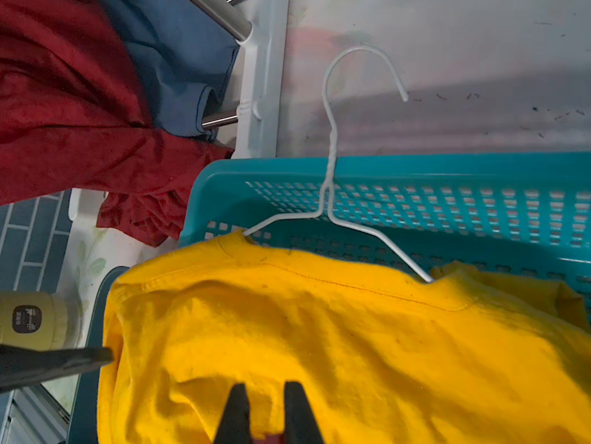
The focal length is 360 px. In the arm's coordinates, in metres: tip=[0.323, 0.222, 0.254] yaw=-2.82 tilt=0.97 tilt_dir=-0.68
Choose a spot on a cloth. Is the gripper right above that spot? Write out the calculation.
Cloth: pixel (471, 397)
Going straight down, the gripper lands at: (419, 356)
Error right in the image ≈ 0.022 m
Error up in the image ≈ -0.017 m
Image right, in the arm's axes = (cos(yaw), sin(yaw)) = (cos(-2.82), sin(-2.82)) = (-0.949, -0.316)
Image up, in the arm's axes = (-sin(yaw), cos(yaw)) = (0.316, -0.949)
Move = error right × image right + error up × image up = 0.022 × (-0.949, -0.316) + (-0.017) × (0.316, -0.949) = (-0.026, 0.009) m
New position = tip + move = (0.323, 0.222) + (-0.026, 0.009) = (0.297, 0.231) m
Length of the move = √((-0.026)² + 0.009²) = 0.028 m
Lined up (within 0.02 m)? 0.028 ≥ 0.02, so no
